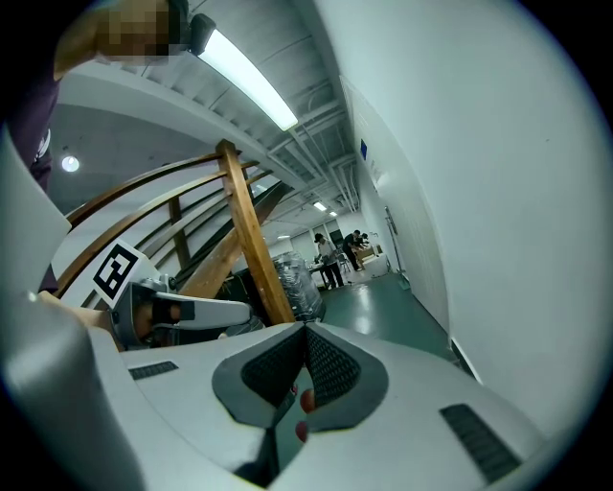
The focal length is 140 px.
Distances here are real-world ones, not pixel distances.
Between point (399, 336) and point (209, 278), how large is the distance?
1.630m

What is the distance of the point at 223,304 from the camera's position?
12.3 centimetres

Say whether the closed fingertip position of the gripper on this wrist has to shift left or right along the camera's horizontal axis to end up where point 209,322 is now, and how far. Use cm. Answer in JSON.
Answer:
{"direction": "left", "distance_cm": 8.0}

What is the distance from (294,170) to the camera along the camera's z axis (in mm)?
2755

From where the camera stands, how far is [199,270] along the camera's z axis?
31.98 inches

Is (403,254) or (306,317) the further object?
(306,317)

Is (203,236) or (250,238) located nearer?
(250,238)

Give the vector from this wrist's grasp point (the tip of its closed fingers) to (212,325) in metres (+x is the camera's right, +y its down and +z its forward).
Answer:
(-0.079, 0.019, 0.002)

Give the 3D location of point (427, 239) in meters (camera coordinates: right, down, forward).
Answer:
(0.812, -0.050, 0.789)

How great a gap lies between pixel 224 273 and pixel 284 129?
155.4 cm

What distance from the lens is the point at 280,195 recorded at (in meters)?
2.272

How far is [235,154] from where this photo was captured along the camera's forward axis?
1.284 meters

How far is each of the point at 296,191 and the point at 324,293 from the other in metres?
2.542

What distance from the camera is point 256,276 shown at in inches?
46.54

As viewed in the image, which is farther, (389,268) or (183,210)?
(389,268)

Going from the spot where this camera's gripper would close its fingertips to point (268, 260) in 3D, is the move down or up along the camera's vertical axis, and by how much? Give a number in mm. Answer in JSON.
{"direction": "down", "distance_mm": 68}

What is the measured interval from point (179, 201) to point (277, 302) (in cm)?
231.2

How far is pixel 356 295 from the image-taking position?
8.154 ft

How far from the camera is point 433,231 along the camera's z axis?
0.681 m

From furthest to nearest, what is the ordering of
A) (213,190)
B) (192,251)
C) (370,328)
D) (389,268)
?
(389,268) > (213,190) > (192,251) > (370,328)

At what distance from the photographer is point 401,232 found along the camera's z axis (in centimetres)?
131.3

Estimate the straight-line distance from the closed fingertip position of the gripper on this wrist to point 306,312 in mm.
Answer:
1836

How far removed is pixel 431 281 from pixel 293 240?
4269mm

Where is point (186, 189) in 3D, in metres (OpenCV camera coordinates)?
(-0.807, -0.388, 0.771)

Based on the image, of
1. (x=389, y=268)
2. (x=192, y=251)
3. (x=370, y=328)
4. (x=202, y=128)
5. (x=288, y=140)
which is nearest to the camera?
(x=202, y=128)

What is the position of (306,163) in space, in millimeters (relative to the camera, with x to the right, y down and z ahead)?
(24, -1409, 2238)

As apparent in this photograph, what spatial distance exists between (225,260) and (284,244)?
11.983ft
